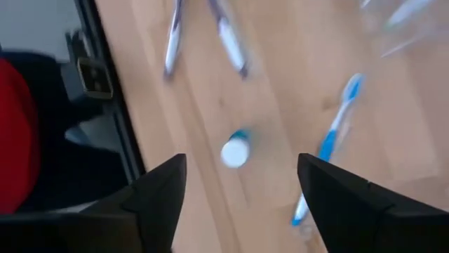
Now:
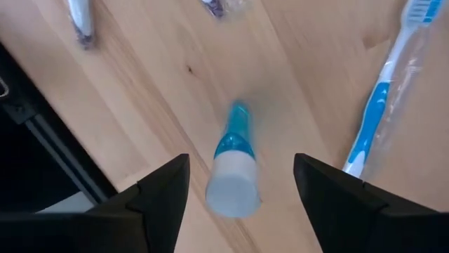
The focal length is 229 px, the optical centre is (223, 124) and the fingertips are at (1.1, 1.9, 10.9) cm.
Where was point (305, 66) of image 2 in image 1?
[288, 114]
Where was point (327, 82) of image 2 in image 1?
[300, 125]
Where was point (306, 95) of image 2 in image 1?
[287, 131]
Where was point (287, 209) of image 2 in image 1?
[268, 212]
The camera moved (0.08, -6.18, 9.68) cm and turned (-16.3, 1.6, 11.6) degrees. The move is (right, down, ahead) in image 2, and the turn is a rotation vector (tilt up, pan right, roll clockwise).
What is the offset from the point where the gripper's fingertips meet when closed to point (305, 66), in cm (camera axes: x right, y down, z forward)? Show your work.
Match in image 1: (288, 114)
Lens distortion: small
With the camera's turn undone = (288, 114) rotated by (16.3, -1.6, -11.6) degrees = (275, 33)
Parallax in y = 33 - 66 = -33 px
Pixels from centre = 33 - 124 = -91 px
Depth = (focal length * move down - pixels from centre * move ahead) / parallax = (229 * (-6.18) - (-91) * 9.68) / (-33) = (-1415.22 - (-880.88)) / (-33) = -534.34 / (-33) = 16.2 cm
Right of the camera = (x - centre x) * depth / focal length = (305 - 223) * 16.2 / 229 = 5.8 cm
Down from the camera = (y - centre y) * depth / focal length = (66 - 124) * 16.2 / 229 = -4.1 cm
Offset = (right, down, depth) - fingertips = (5.8, -4.1, 16.2) - (1.1, 1.9, 10.9) = (4.7, -6.0, 5.3) cm
Between the fingers? no
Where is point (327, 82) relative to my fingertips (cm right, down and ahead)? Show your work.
Match in image 1: (300, 125)
Lens distortion: small
With the camera's turn undone = (300, 125) rotated by (16.3, -1.6, -11.6) degrees = (288, 43)
Parallax in x = 288 - 327 = -39 px
Pixels from centre = 288 - 223 = 65 px
Depth = (focal length * move right - pixels from centre * move ahead) / parallax = (229 * 0.08 - 65 * 9.68) / (-39) = (18.32 - 629.2) / (-39) = -610.88 / (-39) = 15.7 cm
Right of the camera = (x - centre x) * depth / focal length = (327 - 223) * 15.7 / 229 = 7.1 cm
Down from the camera = (y - centre y) * depth / focal length = (82 - 124) * 15.7 / 229 = -2.9 cm
Offset = (right, down, depth) - fingertips = (7.1, -2.9, 15.7) - (1.1, 1.9, 10.9) = (6.0, -4.8, 4.8) cm
Between the fingers? no
